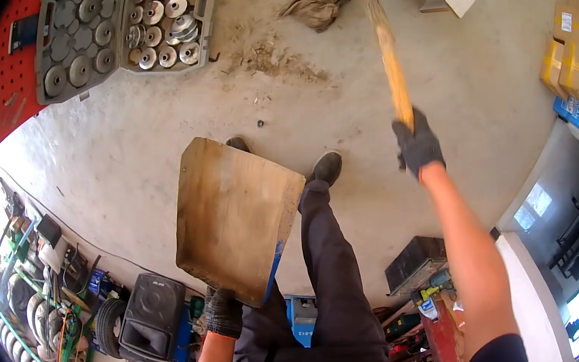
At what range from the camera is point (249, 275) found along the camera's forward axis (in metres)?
0.465

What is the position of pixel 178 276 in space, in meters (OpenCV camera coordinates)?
(-0.823, 0.685, 1.428)

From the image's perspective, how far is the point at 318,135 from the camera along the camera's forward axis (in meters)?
0.813

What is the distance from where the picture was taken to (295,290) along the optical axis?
1.497 m

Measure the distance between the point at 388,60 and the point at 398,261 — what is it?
122.1 cm

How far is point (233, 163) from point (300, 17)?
0.492 m

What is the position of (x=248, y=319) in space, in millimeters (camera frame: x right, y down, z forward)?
(-108, 335, 484)

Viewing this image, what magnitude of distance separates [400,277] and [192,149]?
4.245 ft

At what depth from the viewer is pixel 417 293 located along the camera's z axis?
44.00 inches

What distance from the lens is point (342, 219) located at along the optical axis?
1040mm

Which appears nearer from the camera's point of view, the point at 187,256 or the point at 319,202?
the point at 187,256

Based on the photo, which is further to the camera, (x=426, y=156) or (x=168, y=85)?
(x=168, y=85)

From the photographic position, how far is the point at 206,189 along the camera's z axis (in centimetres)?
46.2

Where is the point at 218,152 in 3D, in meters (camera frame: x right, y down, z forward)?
(-0.141, -0.057, 0.438)

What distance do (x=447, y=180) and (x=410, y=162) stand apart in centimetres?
7.3

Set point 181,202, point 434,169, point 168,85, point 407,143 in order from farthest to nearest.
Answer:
point 168,85
point 181,202
point 407,143
point 434,169

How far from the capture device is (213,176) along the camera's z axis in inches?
17.76

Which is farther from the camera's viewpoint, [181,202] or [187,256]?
[187,256]

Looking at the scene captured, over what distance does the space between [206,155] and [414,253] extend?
118.8 centimetres

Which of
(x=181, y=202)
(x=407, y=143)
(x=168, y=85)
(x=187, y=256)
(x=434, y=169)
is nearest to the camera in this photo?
(x=434, y=169)

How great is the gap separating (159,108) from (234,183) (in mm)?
557

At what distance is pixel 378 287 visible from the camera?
1.560 metres

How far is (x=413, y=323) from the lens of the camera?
152.8 cm
